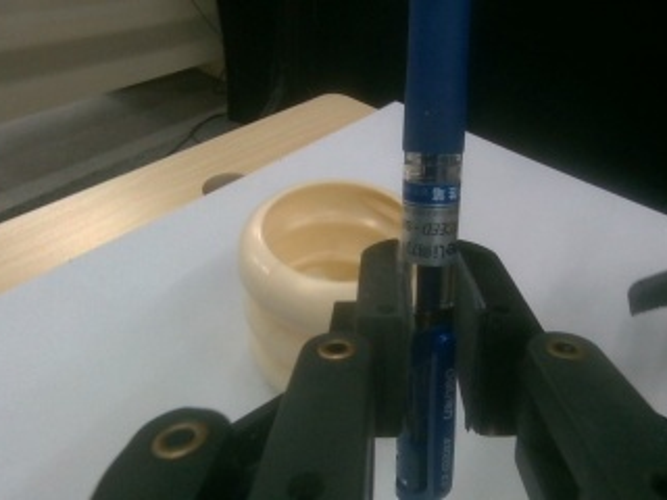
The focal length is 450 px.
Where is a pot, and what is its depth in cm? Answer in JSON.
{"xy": [309, 255], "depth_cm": 27.4}
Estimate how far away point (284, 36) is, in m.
1.264
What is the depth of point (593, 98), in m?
0.641
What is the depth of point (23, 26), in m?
1.128
